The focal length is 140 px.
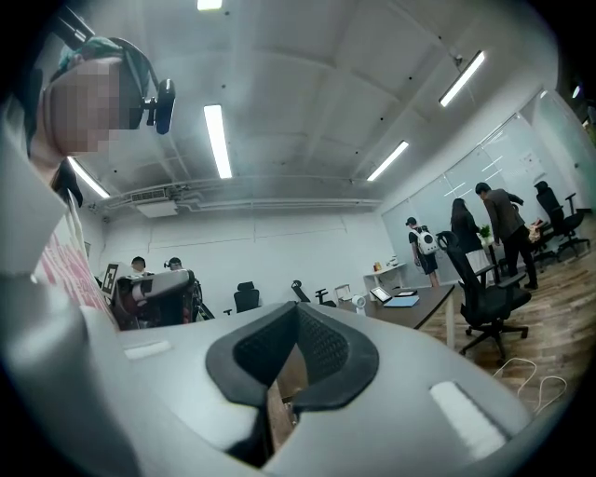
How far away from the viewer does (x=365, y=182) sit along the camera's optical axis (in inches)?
163.96

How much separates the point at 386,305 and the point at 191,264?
3452 mm

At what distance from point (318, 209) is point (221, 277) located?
9.846 feet

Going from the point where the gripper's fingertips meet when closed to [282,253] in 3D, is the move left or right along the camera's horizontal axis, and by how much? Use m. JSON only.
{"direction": "left", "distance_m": 0.356}

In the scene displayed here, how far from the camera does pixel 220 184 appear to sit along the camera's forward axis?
2.847 m

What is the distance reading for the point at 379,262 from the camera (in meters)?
3.774

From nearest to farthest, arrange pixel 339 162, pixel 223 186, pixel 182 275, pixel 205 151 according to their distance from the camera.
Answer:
1. pixel 182 275
2. pixel 205 151
3. pixel 223 186
4. pixel 339 162

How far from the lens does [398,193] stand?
3443 mm

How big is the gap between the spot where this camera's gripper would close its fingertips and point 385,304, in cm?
112.8

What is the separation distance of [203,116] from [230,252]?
2683mm

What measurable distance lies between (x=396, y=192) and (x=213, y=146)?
441.8cm

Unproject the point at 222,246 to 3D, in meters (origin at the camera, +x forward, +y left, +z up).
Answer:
(2.918, 1.711, -0.330)

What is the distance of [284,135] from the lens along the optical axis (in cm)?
257.8

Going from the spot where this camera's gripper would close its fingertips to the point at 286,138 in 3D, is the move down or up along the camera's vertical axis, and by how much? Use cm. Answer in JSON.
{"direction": "up", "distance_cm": 203.6}

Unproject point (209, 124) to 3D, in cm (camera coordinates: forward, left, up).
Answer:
(122.2, 103.2, 124.2)

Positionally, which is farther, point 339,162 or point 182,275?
point 339,162

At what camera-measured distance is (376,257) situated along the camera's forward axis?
12.500ft

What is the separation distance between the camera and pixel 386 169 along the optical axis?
3646 mm

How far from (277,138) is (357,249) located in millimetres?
3407

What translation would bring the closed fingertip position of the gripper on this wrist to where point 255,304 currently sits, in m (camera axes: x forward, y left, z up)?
(2.342, 0.809, -1.334)

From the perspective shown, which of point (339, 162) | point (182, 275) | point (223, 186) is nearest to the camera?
point (182, 275)

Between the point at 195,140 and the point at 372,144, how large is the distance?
12.620ft

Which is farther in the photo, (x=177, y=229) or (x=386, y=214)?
(x=386, y=214)

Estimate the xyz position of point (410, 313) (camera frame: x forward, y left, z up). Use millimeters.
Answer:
(599, -630, -461)

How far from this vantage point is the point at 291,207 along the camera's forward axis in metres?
3.328

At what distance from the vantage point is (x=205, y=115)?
1.113 meters

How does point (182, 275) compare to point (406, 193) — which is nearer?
point (182, 275)
